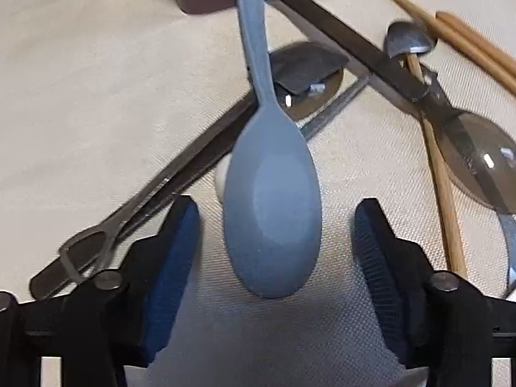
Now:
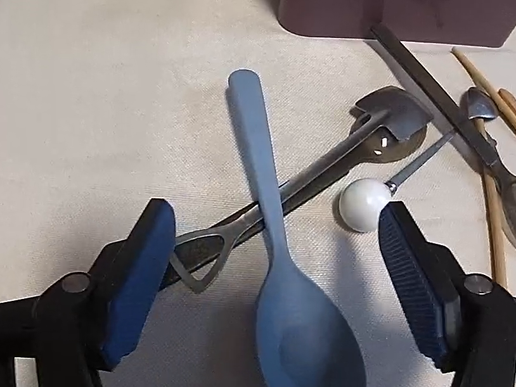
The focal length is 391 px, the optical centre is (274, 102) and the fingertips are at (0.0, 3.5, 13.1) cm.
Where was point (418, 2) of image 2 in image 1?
out of view
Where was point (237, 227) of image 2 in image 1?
[117, 221]
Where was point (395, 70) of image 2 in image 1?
[298, 23]
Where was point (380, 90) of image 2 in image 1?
[282, 48]
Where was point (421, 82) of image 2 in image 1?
[325, 27]
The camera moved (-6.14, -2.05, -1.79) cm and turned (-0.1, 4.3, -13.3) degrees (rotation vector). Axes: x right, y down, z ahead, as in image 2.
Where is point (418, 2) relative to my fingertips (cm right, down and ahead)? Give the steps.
In image 1: out of view, so can't triangulate
Estimated depth ≈ 21.7 cm
Right of the camera ≈ 8.6 cm
Down from the camera ≈ -6.0 cm
From the fingertips = (right, down, depth) - fingertips = (8.6, -6.0, 21.7) - (0.0, 3.5, 13.1) = (8.6, -9.5, 8.6) cm
Between the fingers? no
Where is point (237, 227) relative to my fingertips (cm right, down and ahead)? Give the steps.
In image 1: (117, 221)
Lens distortion: too large to triangulate
Estimated depth ≈ 14.6 cm
Right of the camera ≈ -1.4 cm
Down from the camera ≈ 4.9 cm
From the fingertips = (right, down, depth) - fingertips = (-1.4, 4.9, 14.6) - (0.0, 3.5, 13.1) = (-1.4, 1.4, 1.5) cm
Between the fingers? maybe
